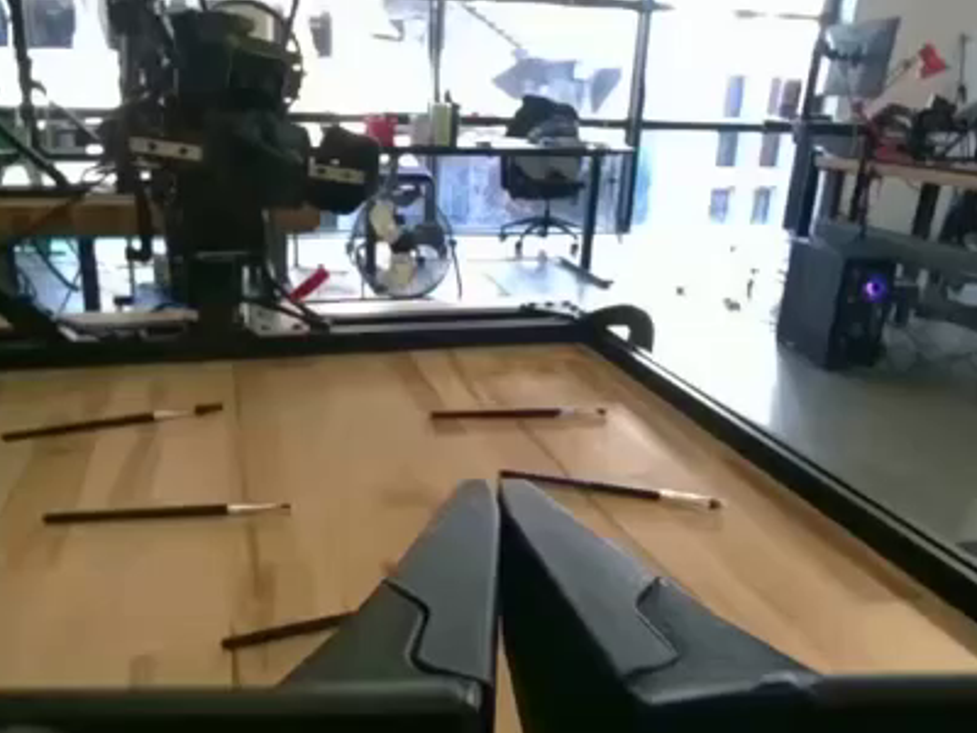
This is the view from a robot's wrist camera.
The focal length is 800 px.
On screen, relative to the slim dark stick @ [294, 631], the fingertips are higher.
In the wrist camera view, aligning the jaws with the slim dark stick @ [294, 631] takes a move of 0.076 meters left and 0.185 meters down.
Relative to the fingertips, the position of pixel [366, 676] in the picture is lower.
